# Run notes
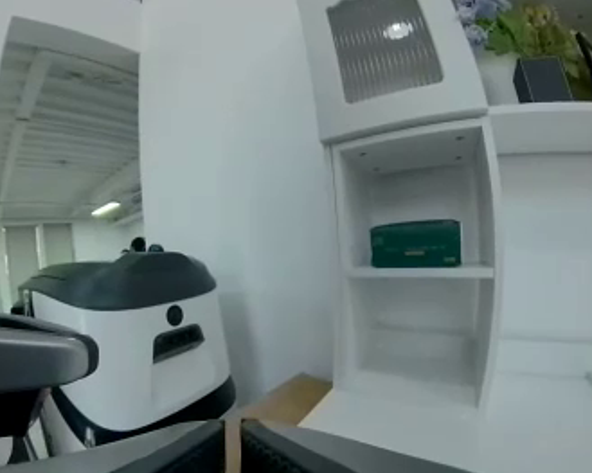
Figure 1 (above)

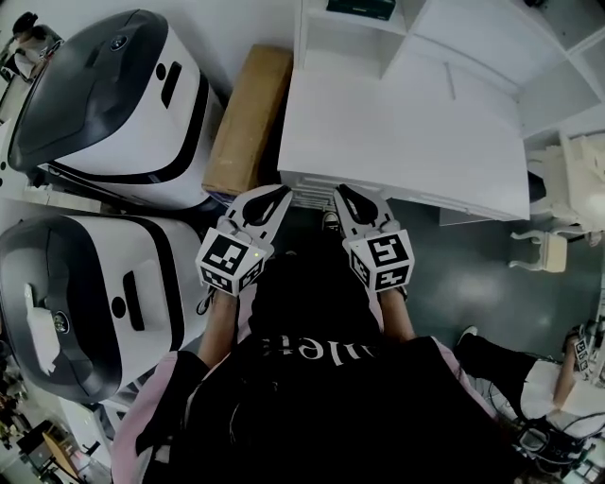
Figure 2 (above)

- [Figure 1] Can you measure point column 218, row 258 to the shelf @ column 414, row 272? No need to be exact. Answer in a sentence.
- It comes to 0.78 metres.
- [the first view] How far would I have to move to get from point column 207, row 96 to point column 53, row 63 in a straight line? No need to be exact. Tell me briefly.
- 1.34 metres
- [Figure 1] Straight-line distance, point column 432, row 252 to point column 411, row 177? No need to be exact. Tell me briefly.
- Around 0.29 metres.
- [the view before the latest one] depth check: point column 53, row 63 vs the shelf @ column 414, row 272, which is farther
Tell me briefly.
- Probably point column 53, row 63.
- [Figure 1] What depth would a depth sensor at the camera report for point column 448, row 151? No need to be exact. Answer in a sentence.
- It's about 0.56 metres away.
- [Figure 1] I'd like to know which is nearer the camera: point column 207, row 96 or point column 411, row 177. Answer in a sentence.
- Point column 411, row 177 is in front.
